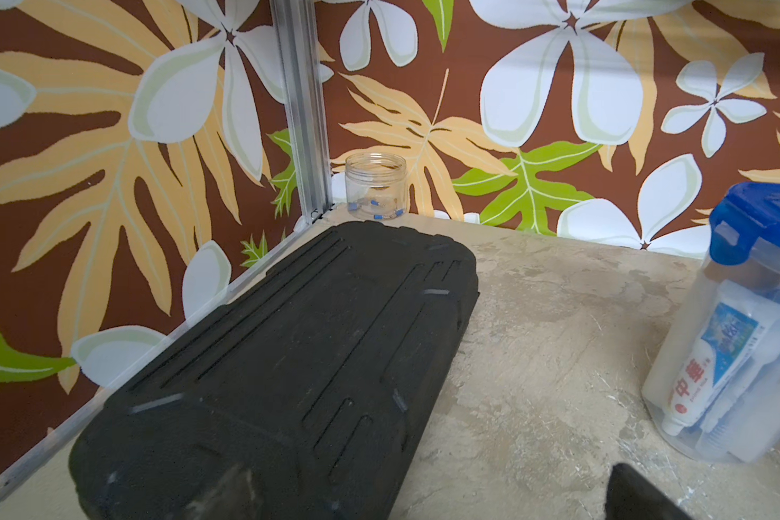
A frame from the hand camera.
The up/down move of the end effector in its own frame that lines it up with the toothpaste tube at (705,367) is 4.3 centimetres down.
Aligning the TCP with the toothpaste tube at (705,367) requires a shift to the right.
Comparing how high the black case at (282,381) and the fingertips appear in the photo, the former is higher.
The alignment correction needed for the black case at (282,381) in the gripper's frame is 7.2 centimetres left and 3.0 centimetres down.
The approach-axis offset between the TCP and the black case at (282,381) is 7.2 centimetres.
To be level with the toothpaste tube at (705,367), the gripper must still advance 9.8 centimetres.
